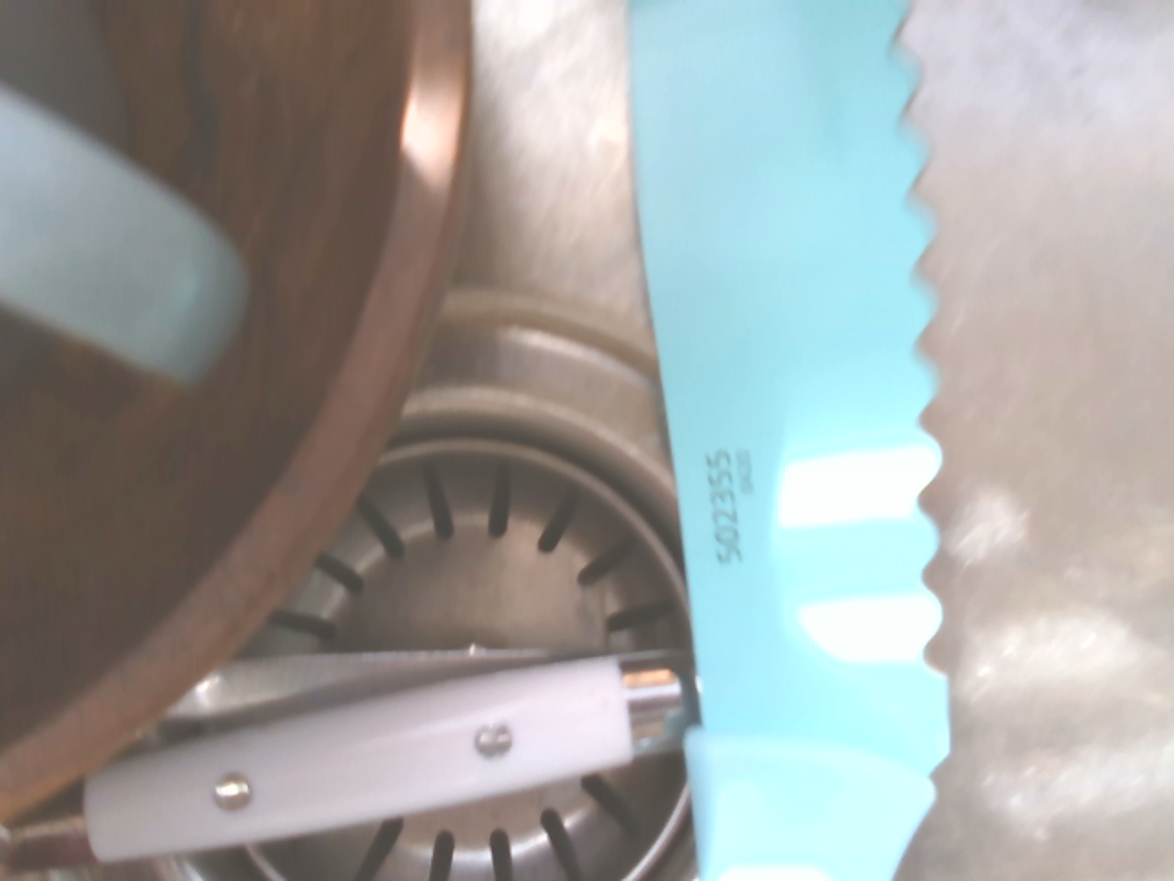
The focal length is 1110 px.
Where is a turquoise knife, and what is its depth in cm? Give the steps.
Position in the image: (791, 368)
Endpoints: (673, 445), (920, 430)
Size in the image = √((920 − 673)² + (445 − 430)²) = 247 px
Actual size ≈ 4.0 cm
Depth = focal length × actual size / size in the image = 1110 × 4.0 / 247 = 18.0 cm
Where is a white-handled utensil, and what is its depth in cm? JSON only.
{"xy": [386, 753], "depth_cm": 15.9}
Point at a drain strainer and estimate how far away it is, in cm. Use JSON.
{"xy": [514, 535], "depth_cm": 19.0}
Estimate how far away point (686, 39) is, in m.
0.181
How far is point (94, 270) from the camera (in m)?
0.088
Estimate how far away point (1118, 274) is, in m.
0.176
